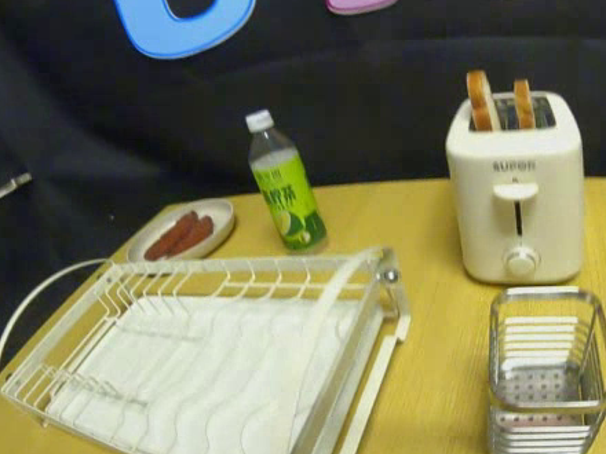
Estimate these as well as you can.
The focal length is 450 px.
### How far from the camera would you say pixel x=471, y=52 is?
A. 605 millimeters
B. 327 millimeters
A

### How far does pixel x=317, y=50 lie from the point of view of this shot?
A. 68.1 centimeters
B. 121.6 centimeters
A

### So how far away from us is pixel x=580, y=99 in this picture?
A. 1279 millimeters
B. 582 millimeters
B

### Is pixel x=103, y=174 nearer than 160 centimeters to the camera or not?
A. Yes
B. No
A

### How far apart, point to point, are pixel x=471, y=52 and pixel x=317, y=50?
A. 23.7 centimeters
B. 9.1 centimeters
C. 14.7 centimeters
A

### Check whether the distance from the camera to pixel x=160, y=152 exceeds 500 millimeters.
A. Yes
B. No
A

